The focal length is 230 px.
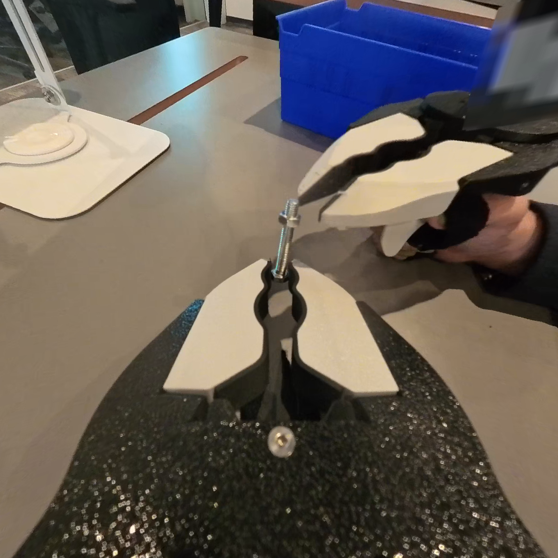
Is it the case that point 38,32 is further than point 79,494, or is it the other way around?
point 38,32

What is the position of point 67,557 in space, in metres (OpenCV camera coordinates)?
(-0.033, 0.043, 0.036)

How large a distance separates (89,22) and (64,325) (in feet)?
2.86

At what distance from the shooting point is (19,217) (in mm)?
205

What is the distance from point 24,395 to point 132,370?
12.9 cm

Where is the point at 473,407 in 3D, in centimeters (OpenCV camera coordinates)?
(12.6, 8.3, 15.2)

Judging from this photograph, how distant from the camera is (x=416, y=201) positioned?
9.7cm

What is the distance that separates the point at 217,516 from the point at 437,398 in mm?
58

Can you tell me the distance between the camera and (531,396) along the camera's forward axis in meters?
0.16

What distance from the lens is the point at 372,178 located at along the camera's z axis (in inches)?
3.92

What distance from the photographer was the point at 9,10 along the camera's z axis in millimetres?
225

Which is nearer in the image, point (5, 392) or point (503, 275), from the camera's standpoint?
point (5, 392)

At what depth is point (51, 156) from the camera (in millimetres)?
241

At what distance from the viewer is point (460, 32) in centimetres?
32.6

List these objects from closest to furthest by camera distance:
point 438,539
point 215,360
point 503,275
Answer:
point 438,539 → point 215,360 → point 503,275

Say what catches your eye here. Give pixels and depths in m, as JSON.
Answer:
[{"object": "grey table", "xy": [121, 271], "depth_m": 0.184}, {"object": "blue bin", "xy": [362, 75], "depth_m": 0.255}, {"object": "silver nut", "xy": [289, 216], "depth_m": 0.107}]

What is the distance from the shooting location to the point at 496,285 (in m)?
0.21

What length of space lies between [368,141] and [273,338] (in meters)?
0.13
